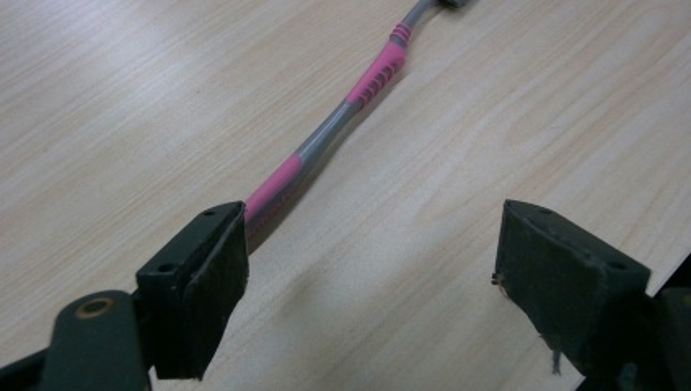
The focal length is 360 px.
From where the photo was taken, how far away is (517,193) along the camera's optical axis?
130 mm

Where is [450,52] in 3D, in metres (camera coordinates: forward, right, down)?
(0.163, 0.049, -0.066)

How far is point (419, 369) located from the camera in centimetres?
11.1

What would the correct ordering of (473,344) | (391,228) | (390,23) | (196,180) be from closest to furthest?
(473,344) < (391,228) < (196,180) < (390,23)

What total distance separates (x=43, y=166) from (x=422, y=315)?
0.634ft

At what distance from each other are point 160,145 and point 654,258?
7.91 inches

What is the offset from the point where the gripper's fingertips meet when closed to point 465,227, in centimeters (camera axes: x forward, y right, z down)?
(1.4, 3.4, 0.4)

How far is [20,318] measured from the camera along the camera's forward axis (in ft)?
0.462

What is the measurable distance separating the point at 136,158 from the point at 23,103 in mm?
95

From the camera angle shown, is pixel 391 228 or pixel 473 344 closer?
pixel 473 344

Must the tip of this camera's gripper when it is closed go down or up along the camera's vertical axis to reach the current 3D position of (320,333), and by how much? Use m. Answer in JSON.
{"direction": "down", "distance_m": 0.039}

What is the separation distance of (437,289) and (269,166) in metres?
0.084

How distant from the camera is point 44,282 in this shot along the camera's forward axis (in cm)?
14.6

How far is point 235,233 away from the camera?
3.46 inches

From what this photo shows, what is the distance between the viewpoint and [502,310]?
4.51 inches

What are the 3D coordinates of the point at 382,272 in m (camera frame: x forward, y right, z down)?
(0.126, 0.013, 0.027)

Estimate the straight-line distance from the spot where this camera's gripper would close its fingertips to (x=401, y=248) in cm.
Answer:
2.2

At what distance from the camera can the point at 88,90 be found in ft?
0.635

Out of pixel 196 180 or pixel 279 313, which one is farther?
pixel 196 180

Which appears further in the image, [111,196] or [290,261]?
[111,196]

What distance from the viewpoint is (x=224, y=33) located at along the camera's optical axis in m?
0.195

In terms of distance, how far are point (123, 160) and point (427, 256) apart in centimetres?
14.7

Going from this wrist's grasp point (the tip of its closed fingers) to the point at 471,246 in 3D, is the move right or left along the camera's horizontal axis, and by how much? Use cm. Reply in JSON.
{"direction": "right", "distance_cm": 3.5}

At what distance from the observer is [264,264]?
0.440ft

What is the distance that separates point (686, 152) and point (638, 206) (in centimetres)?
2.9

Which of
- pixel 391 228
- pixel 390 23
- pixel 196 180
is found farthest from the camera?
pixel 390 23

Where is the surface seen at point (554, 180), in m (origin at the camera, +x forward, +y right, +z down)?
(0.130, 0.077, -0.006)
